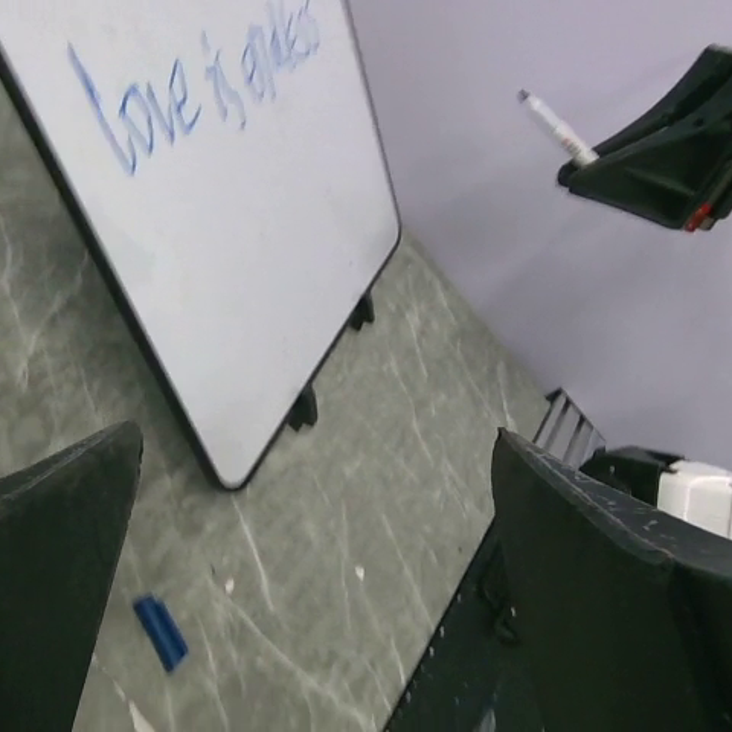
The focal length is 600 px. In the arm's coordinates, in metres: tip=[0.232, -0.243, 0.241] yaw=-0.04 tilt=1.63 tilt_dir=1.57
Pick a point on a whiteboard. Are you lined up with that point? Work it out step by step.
Whiteboard: at (205, 128)
Going straight down, the gripper lands at: (48, 666)
Gap right in the image ≈ -0.040 m (measured in the arm's xy plane; from this camera angle, the point appears right of the landing spot)
Gap up in the image ≈ 0.258 m
Image right, in the arm's axes = (cos(yaw), sin(yaw)) = (cos(-0.04), sin(-0.04)) = (0.999, -0.040)
Image up, in the arm's axes = (-sin(yaw), cos(yaw)) = (0.040, 0.999)
Move = gap right × image right + gap up × image up = -0.040 × (0.999, -0.040) + 0.258 × (0.040, 0.999) = (-0.030, 0.259) m
Goal = tip + move = (0.232, -0.243) + (-0.030, 0.259) = (0.202, 0.016) m
Length of the move = √((-0.030)² + 0.259²) = 0.261 m
Lined up (within 0.02 m)? 0.261 ≥ 0.02, so no
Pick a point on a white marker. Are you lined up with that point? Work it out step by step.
White marker: at (583, 156)
Going straight down, the gripper lands at: (48, 666)
Gap right in the image ≈ 0.161 m
Gap up in the image ≈ 0.271 m
Image right, in the arm's axes = (cos(yaw), sin(yaw)) = (cos(-0.04), sin(-0.04)) = (0.999, -0.040)
Image up, in the arm's axes = (-sin(yaw), cos(yaw)) = (0.040, 0.999)
Move = gap right × image right + gap up × image up = 0.161 × (0.999, -0.040) + 0.271 × (0.040, 0.999) = (0.172, 0.264) m
Goal = tip + move = (0.232, -0.243) + (0.172, 0.264) = (0.404, 0.021) m
Length of the move = √(0.172² + 0.264²) = 0.315 m
Lined up (within 0.02 m)? 0.315 ≥ 0.02, so no
